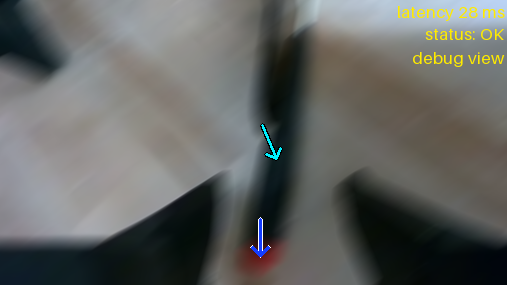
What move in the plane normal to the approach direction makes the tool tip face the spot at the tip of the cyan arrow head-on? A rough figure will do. Left 0 cm, then up 1 cm
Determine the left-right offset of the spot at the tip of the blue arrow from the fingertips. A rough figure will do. Left 1 cm
